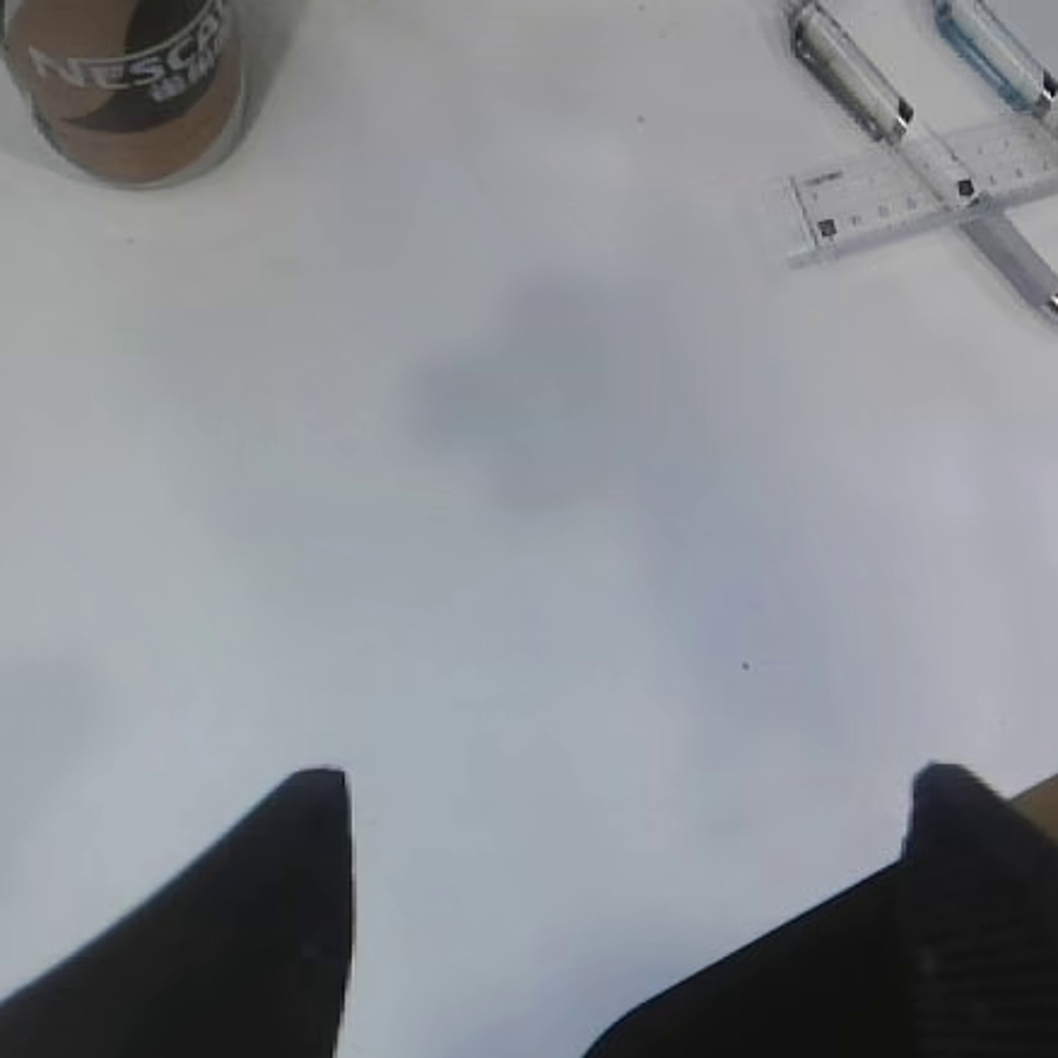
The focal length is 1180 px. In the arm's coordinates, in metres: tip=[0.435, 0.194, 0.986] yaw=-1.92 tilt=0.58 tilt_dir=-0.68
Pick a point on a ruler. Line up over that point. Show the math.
Ruler: at (835, 210)
Spot straight below the gripper: (456, 785)
Offset right in the image ~ 0.113 m
Offset up in the image ~ 0.177 m
Image right, in the arm's axes = (cos(yaw), sin(yaw)) = (cos(-1.92), sin(-1.92)) = (-0.342, -0.940)
Image up, in the arm's axes = (-sin(yaw), cos(yaw)) = (0.940, -0.342)
Move = offset right * image right + offset up * image up = 0.113 * (-0.342, -0.940) + 0.177 * (0.940, -0.342) = (0.128, -0.167) m
New position = tip + move = (0.435, 0.194) + (0.128, -0.167) = (0.563, 0.027) m
Distance to move = sqrt(0.128**2 + (-0.167)**2) = 0.210 m
Already lined up (within 0.02 m)? 0.210 >= 0.02, so no
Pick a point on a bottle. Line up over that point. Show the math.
Bottle: at (133, 83)
Spot straight below the gripper: (456, 785)
Offset right in the image ~ -0.085 m
Offset up in the image ~ 0.164 m
Image right, in the arm's axes = (cos(yaw), sin(yaw)) = (cos(-1.92), sin(-1.92)) = (-0.342, -0.940)
Image up, in the arm's axes = (-sin(yaw), cos(yaw)) = (0.940, -0.342)
Move = offset right * image right + offset up * image up = -0.085 * (-0.342, -0.940) + 0.164 * (0.940, -0.342) = (0.183, 0.024) m
New position = tip + move = (0.435, 0.194) + (0.183, 0.024) = (0.618, 0.218) m
Distance to move = sqrt(0.183**2 + 0.024**2) = 0.185 m
Already lined up (within 0.02 m)? 0.185 >= 0.02, so no
